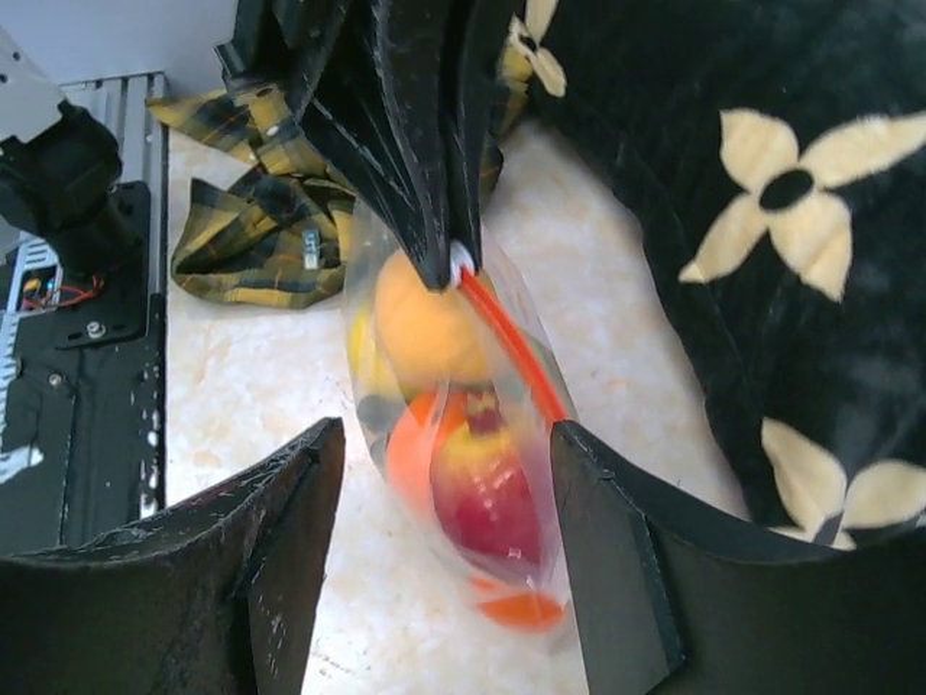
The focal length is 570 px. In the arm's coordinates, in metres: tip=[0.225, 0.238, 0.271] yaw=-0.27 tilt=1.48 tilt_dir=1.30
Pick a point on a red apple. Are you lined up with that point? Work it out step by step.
Red apple: pixel (481, 491)
Where the gripper would land if lowered straight down: (442, 537)
Offset right in the picture ≈ 0.014 m
Offset up in the picture ≈ 0.012 m
Picture right, in the arm's axes = (cos(yaw), sin(yaw)) = (cos(-0.27), sin(-0.27)) = (0.964, -0.267)
Picture up, in the arm's axes = (-sin(yaw), cos(yaw)) = (0.267, 0.964)
Move = offset right × picture right + offset up × picture up = 0.014 × (0.964, -0.267) + 0.012 × (0.267, 0.964) = (0.017, 0.008) m
Target = tip + move = (0.225, 0.238) + (0.017, 0.008) = (0.242, 0.246) m
Distance to move = √(0.017² + 0.008²) = 0.019 m
Lined up (within 0.02 m)? 0.019 < 0.02, so yes
